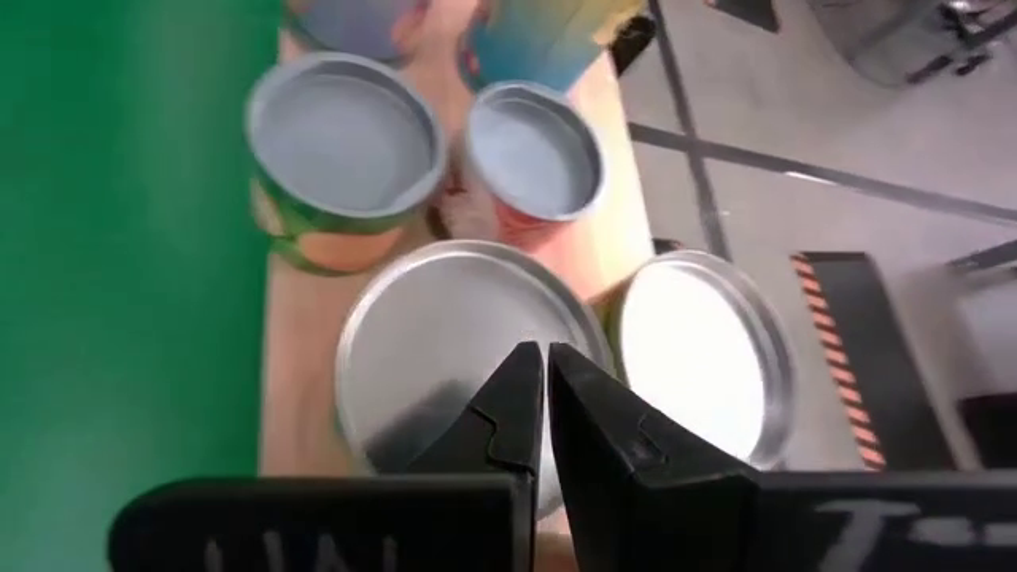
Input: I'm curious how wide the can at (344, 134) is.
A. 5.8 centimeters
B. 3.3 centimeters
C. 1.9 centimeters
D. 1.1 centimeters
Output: A
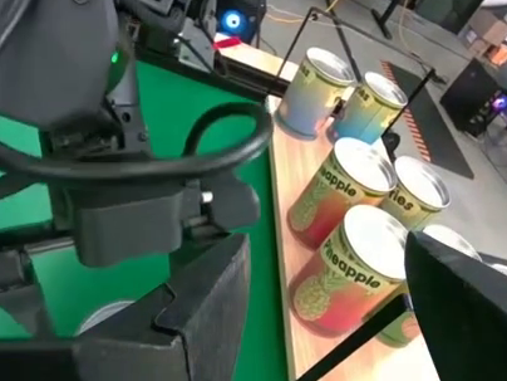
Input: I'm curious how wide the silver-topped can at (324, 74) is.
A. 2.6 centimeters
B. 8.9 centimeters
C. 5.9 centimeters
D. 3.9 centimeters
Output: C
